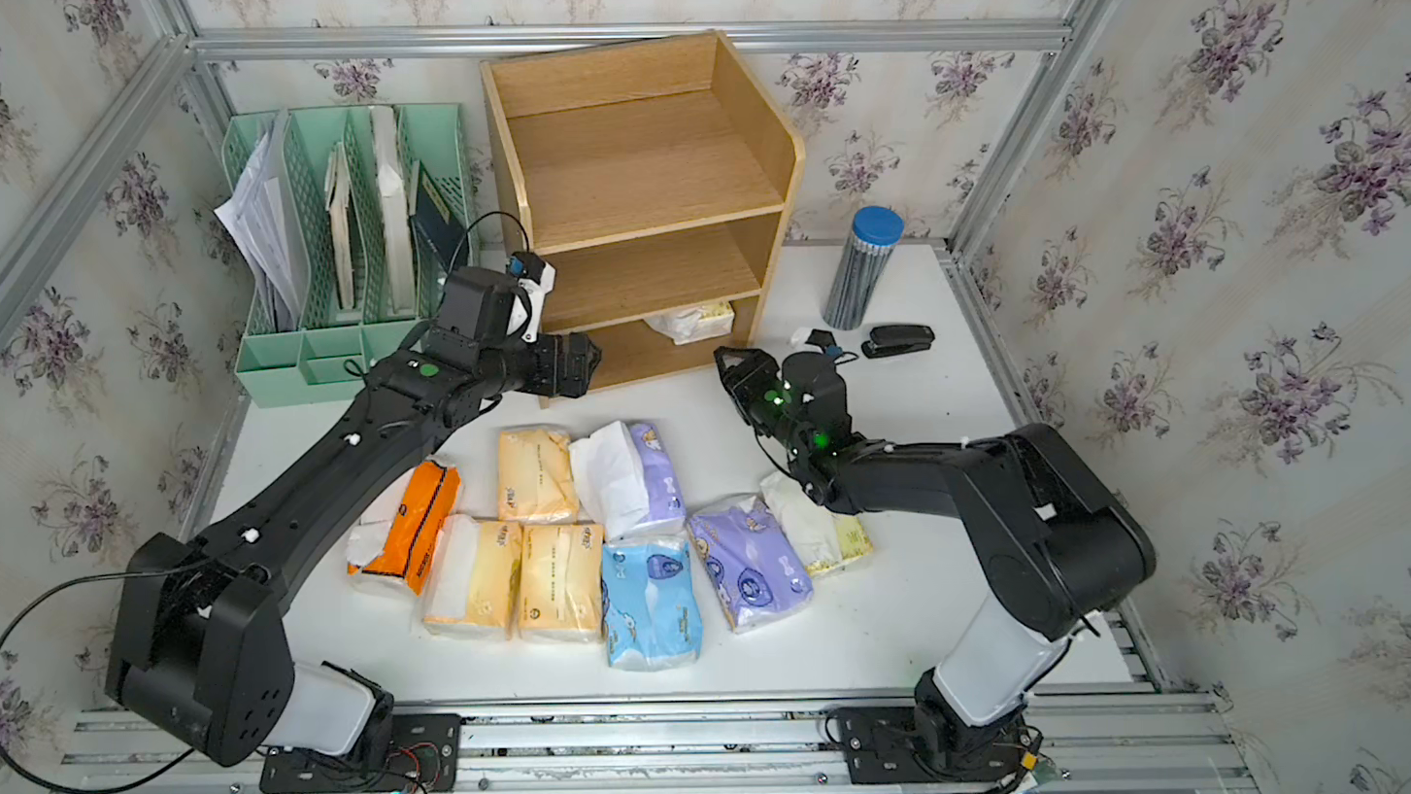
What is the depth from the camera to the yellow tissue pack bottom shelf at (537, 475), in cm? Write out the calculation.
Edges: (537, 428), (537, 522)
True size: about 12.7 cm
Apparent size = 522 - 428 = 94 px
Focal length: about 710 px
Distance from the camera = focal length * true size / apparent size = 710 * 12.7 / 94 = 95.9 cm
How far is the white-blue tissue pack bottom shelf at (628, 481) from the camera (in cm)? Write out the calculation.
Edges: (607, 427), (650, 535)
True size: about 13.8 cm
Apparent size = sqrt((650 - 607)^2 + (535 - 427)^2) = 116 px
Distance from the camera = focal length * true size / apparent size = 710 * 13.8 / 116 = 84.5 cm
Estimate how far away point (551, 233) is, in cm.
79.9
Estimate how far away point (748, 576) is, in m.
0.826
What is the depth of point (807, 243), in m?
1.265
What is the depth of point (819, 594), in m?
0.846
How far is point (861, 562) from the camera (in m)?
0.844
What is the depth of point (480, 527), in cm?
84.6
